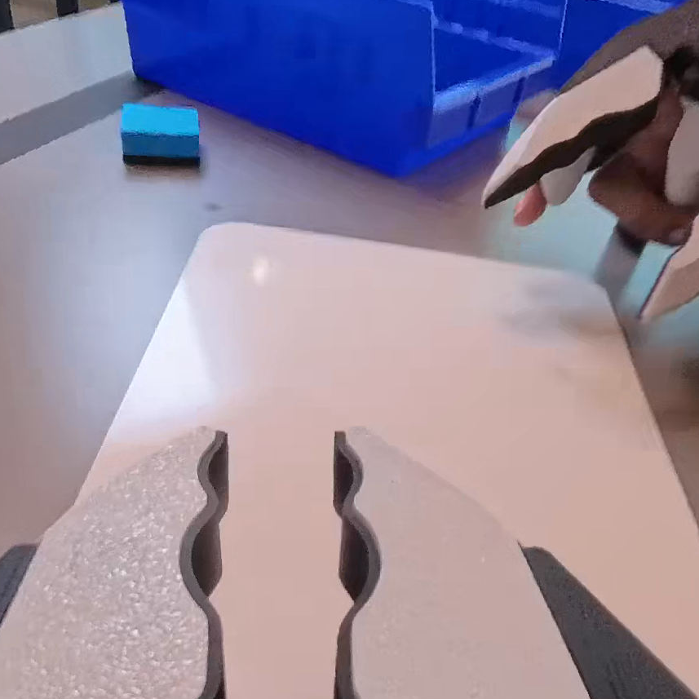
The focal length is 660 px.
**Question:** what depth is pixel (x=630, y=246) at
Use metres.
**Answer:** 0.459 m

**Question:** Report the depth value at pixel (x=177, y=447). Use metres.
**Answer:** 0.114 m

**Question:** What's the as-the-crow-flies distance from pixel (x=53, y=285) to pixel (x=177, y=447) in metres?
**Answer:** 0.247 m

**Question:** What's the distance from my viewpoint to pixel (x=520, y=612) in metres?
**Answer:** 0.081 m

